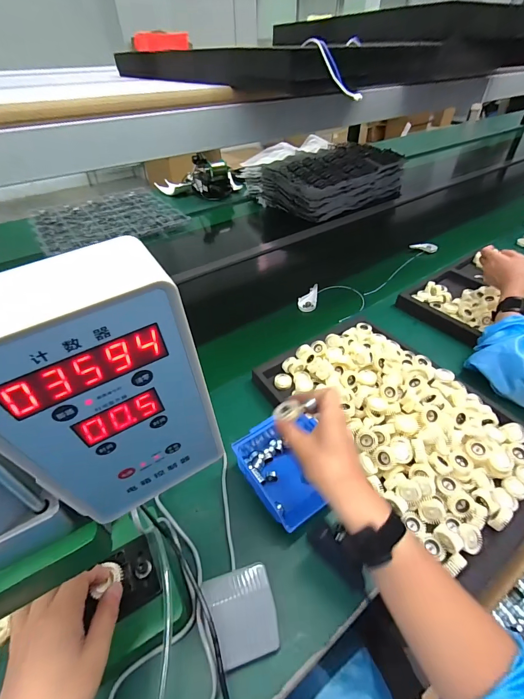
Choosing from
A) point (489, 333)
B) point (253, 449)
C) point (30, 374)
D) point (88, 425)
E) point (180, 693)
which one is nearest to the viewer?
point (30, 374)

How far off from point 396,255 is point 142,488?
1.110m

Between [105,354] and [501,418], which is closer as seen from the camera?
[105,354]

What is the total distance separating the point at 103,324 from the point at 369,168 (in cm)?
146.4

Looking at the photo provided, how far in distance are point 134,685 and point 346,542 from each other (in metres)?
0.265

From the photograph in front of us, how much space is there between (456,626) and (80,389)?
1.200 feet

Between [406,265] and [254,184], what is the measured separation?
0.713 meters

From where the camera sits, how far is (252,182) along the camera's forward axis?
132.4 centimetres

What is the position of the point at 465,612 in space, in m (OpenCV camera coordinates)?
(0.186, 0.240, 0.299)

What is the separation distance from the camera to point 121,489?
0.653ft

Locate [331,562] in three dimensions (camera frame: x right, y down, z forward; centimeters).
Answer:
(7.5, 23.0, 35.2)

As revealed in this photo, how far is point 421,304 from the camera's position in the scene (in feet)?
2.542

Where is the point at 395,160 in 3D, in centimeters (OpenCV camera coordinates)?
(57.0, -80.4, 139.4)

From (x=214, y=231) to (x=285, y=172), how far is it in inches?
18.80

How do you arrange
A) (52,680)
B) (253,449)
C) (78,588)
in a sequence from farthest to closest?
(253,449)
(78,588)
(52,680)

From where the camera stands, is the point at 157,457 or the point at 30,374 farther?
the point at 157,457

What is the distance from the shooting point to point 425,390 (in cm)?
55.3

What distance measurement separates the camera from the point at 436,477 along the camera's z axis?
45.7 centimetres

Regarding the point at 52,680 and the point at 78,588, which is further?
the point at 78,588

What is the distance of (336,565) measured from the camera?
1.153 ft

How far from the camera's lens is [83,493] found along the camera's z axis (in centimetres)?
18.3

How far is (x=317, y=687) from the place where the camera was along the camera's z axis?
46.8 centimetres

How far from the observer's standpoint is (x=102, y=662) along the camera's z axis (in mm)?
280
